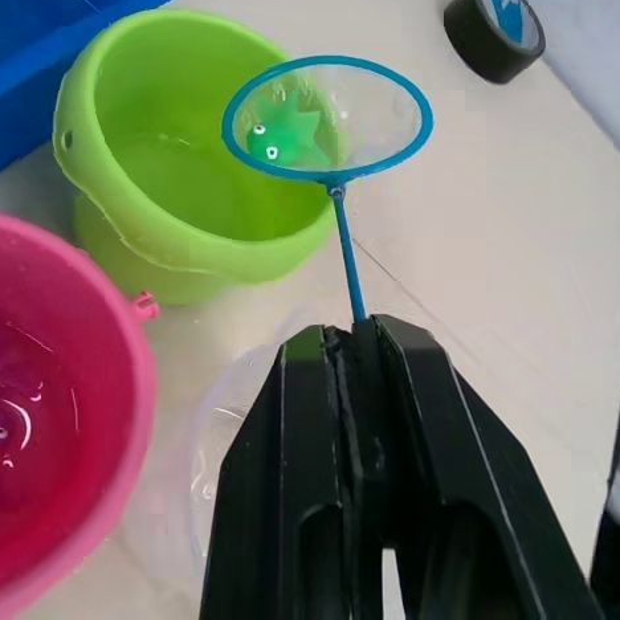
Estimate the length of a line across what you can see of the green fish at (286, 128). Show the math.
Physical size: about 2.4 cm
Edge pixels: (252, 128), (317, 128)
Size in pixels = 317 - 252 = 65 px
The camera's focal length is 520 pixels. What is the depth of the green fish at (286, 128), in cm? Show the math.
Distance = focal length * physical size / size in pixels = 520 * 2.4 / 65 = 19.2 cm
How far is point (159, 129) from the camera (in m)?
0.25
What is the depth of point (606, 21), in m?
0.53
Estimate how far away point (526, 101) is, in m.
0.51
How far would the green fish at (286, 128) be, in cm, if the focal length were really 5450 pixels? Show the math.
Distance = focal length * physical size / size in pixels = 5450 * 2.4 / 65 = 201.2 cm
